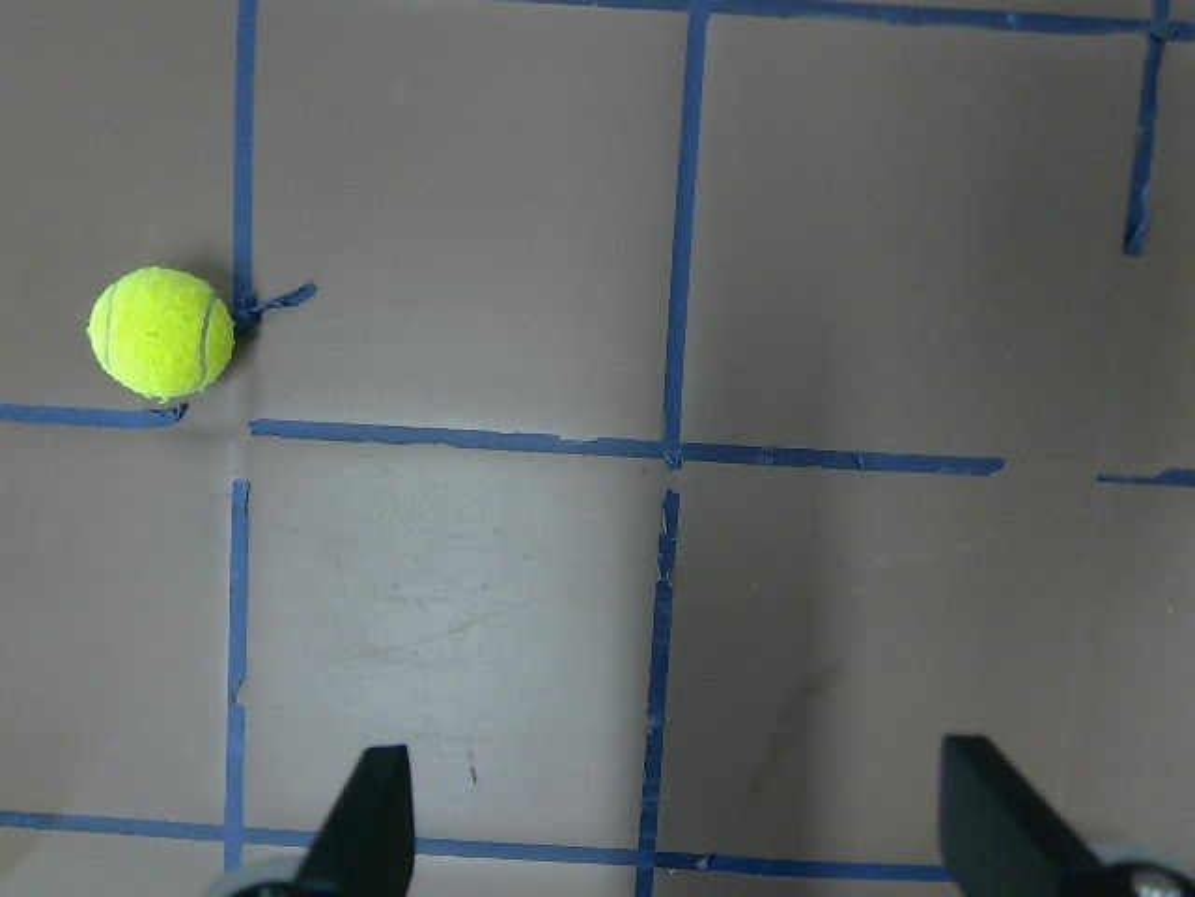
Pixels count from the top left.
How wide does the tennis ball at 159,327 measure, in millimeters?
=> 64
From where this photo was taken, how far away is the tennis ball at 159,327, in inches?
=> 16.4
